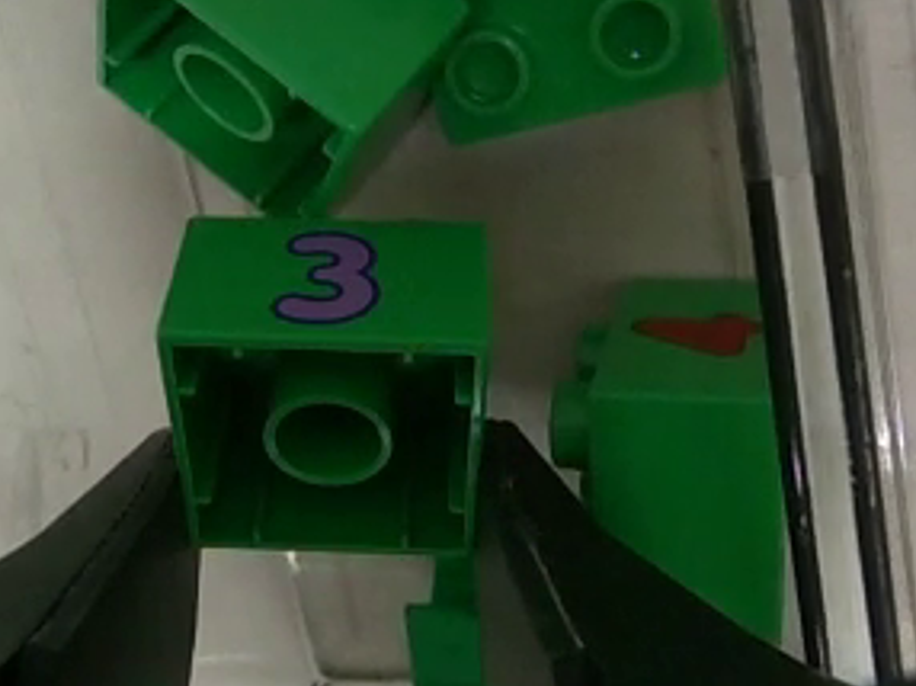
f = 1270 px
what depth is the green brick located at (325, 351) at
126 millimeters.
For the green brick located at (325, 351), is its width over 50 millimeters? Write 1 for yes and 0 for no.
0
